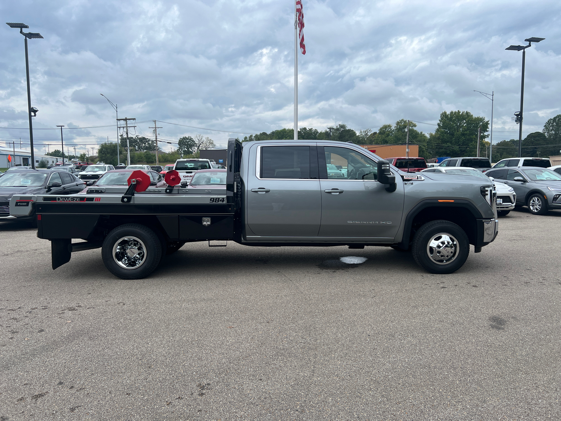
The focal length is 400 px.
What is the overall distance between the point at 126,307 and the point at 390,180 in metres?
3.81

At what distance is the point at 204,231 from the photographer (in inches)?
231

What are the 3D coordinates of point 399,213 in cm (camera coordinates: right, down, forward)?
(174, 5, 589)

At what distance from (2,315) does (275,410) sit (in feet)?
11.7

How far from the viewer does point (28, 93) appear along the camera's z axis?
23.8 metres

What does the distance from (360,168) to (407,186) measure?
732mm

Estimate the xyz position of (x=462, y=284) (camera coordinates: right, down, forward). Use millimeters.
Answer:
(2508, 1018, 5574)

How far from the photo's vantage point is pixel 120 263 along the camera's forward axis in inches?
229

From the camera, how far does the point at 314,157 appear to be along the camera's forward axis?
19.8ft

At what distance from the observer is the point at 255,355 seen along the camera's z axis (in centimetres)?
352

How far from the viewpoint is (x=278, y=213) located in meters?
5.86

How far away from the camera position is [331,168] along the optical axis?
6.02 metres

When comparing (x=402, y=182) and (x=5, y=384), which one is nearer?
(x=5, y=384)

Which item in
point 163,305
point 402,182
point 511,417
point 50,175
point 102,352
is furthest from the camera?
point 50,175

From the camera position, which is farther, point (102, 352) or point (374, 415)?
point (102, 352)

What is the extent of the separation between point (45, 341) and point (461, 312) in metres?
4.30

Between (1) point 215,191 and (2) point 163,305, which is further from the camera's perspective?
(1) point 215,191

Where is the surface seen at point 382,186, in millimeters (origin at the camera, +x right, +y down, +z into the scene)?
(1483, -345, 5883)

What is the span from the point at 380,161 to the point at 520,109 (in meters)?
27.4

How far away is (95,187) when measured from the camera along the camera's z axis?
27.4 feet

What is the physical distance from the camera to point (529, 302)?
480cm

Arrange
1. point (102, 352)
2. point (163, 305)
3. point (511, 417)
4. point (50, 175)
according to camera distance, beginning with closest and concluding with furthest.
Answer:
1. point (511, 417)
2. point (102, 352)
3. point (163, 305)
4. point (50, 175)

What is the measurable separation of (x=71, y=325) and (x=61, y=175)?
34.1 ft
